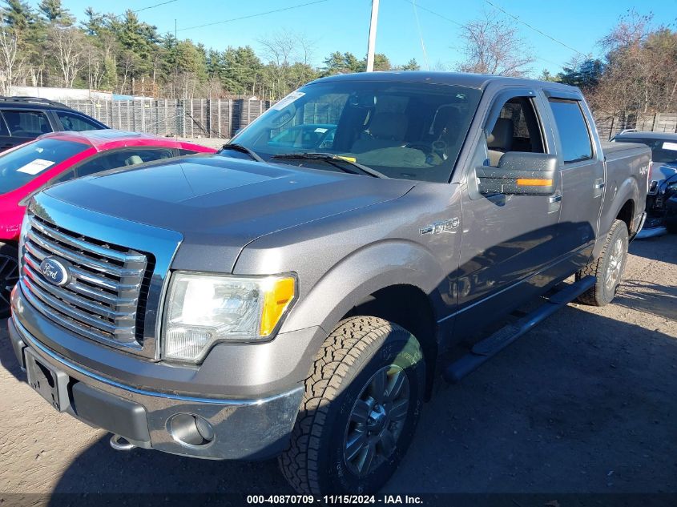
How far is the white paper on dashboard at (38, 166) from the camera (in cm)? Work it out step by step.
Edge pixels: (17, 171), (55, 163)
Actual size ≈ 36.5 cm
Size in pixels = √((55 - 17)² + (171 - 163)²) = 39 px
Focal length ≈ 530 px
Distance from the camera = focal length × actual size / size in pixels = 530 × 36.5 / 39 = 496.0 cm
